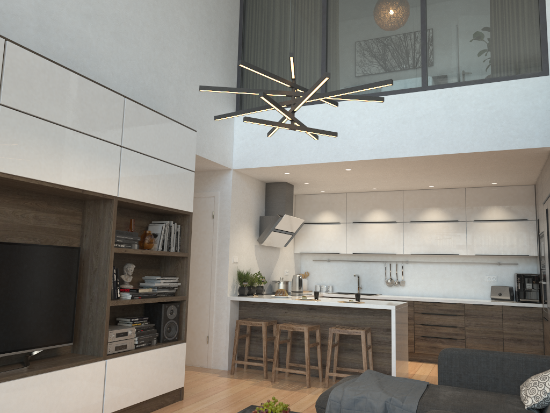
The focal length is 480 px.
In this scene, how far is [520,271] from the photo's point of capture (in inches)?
259

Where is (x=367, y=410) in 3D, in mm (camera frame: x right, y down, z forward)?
(570, 1254, 2930)

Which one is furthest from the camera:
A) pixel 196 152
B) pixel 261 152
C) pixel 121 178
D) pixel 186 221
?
pixel 261 152

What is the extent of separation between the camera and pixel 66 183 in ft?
10.3

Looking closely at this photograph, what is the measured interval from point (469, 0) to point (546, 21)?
0.79 meters

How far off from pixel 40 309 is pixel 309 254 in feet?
17.0

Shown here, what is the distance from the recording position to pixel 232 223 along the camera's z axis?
587cm

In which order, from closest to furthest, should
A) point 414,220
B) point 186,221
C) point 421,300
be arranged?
point 186,221 < point 421,300 < point 414,220

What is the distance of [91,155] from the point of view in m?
3.36

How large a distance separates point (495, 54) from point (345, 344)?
11.3 ft

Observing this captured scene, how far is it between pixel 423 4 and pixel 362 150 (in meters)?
1.72

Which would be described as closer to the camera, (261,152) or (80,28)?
(80,28)

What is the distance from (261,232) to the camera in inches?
256

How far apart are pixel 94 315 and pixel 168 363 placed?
2.92 ft

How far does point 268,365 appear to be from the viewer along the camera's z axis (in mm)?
5605

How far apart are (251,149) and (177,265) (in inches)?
76.7

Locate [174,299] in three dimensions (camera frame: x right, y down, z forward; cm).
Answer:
(-89, 82, 422)

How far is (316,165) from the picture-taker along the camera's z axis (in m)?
5.58

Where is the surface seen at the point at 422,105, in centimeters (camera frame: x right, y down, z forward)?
(156, -106, 504)

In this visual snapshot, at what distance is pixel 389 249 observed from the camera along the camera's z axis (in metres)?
7.04

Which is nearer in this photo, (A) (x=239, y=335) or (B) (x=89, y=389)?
(B) (x=89, y=389)

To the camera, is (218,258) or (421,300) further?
(421,300)

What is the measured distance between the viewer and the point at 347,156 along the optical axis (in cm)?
530
